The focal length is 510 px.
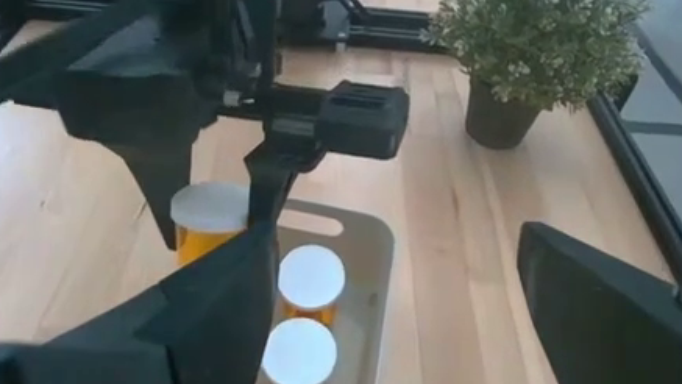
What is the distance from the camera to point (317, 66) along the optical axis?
61.7cm

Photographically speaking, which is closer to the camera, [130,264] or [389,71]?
[130,264]

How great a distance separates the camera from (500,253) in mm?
448

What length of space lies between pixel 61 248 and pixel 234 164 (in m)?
0.17

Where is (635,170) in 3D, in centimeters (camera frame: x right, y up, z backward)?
(30.1, 2.2, -50.9)

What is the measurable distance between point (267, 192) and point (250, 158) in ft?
0.06

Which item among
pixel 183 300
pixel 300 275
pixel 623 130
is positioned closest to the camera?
pixel 183 300

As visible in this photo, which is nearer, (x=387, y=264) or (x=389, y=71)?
(x=387, y=264)

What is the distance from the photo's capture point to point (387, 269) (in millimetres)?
355

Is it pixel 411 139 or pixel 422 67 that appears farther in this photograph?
pixel 422 67

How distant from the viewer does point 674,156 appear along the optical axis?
1.83 metres

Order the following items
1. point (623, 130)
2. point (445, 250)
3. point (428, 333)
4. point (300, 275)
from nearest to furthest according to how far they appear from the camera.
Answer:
point (300, 275) < point (428, 333) < point (445, 250) < point (623, 130)

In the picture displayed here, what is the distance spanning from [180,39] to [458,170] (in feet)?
1.29

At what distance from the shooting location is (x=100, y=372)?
4.7cm

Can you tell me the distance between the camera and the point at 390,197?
1.586 ft

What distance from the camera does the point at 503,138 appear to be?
0.53 m

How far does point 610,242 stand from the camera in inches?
18.32

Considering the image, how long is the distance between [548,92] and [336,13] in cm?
32.7

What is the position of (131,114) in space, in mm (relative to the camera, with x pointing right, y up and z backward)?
(-68, 25, -166)

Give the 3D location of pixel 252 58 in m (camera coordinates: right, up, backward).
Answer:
(-0.034, 0.051, -0.191)

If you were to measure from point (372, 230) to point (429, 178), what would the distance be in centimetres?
16.0

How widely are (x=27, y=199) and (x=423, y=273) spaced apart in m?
0.35

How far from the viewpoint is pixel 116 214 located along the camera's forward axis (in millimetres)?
443
